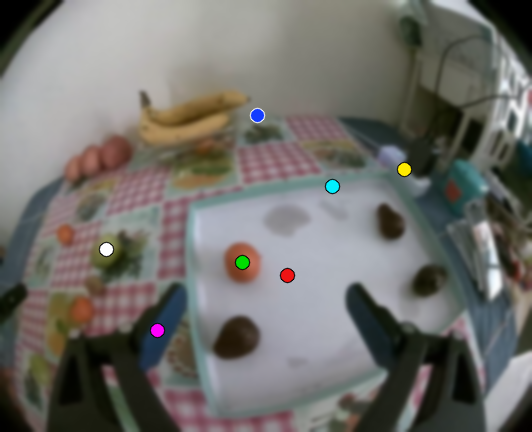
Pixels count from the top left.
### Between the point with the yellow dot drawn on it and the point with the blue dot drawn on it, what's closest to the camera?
The point with the yellow dot drawn on it

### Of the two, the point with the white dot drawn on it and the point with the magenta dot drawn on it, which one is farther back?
The point with the white dot drawn on it

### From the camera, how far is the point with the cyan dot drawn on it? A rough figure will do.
268 mm

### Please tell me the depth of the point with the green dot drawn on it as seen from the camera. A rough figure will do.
184 mm

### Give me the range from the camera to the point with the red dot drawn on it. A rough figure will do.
210 mm

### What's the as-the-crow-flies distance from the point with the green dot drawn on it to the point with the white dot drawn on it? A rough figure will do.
184 mm

